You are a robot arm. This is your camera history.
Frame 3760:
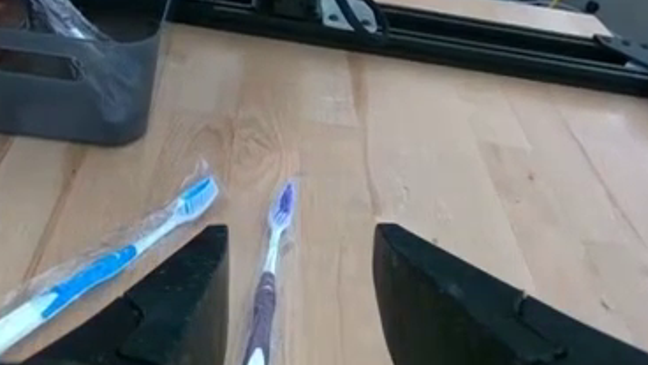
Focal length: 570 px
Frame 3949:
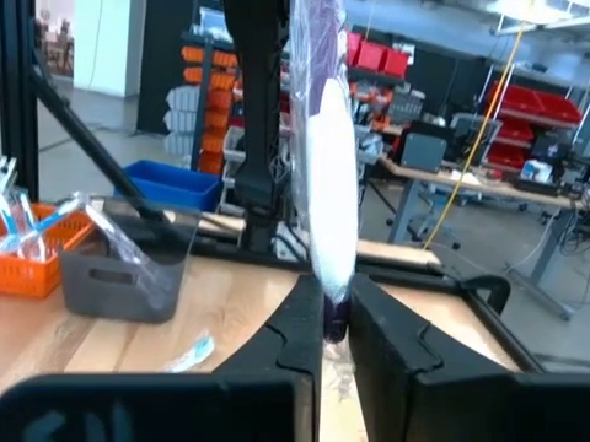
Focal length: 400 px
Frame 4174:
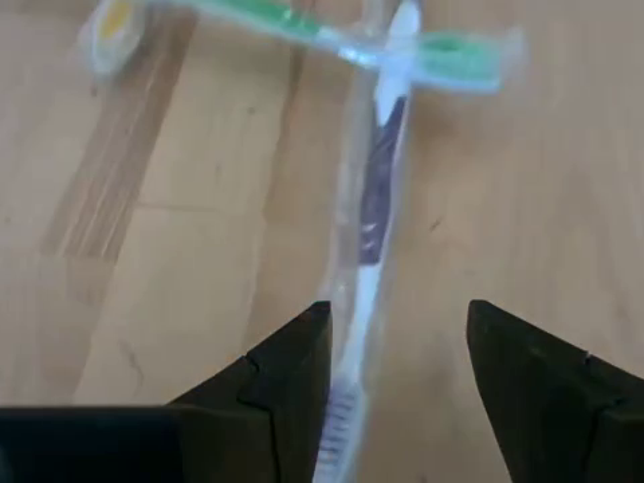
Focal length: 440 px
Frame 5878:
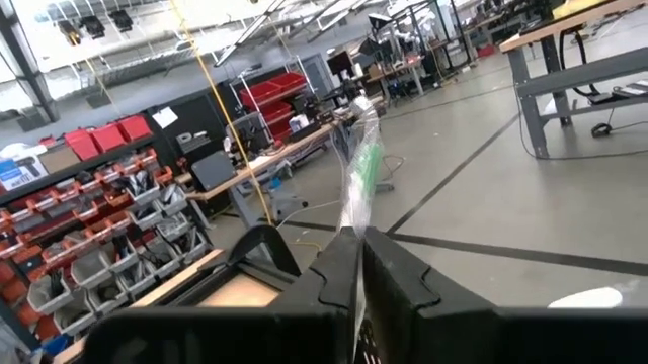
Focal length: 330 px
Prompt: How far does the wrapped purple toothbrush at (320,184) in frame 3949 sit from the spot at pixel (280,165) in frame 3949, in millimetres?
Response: 488

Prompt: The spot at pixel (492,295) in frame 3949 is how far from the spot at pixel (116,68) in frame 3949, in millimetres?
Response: 5229

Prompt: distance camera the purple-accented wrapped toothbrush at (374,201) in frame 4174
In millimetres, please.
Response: 143

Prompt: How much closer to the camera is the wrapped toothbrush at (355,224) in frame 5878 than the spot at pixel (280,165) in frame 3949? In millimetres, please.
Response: 491

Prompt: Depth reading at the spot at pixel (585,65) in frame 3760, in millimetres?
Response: 568

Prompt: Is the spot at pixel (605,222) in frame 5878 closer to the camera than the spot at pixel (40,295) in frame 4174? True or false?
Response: False.

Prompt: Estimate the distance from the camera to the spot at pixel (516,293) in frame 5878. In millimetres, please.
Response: 1286

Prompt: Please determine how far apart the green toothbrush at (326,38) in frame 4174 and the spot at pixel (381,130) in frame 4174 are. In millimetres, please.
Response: 38

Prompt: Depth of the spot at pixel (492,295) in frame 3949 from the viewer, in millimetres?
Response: 692

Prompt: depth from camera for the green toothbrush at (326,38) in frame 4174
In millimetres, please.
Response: 151

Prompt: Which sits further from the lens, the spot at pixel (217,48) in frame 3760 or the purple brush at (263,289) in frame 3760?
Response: spot at pixel (217,48) in frame 3760

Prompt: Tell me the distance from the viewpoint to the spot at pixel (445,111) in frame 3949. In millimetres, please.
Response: 4777

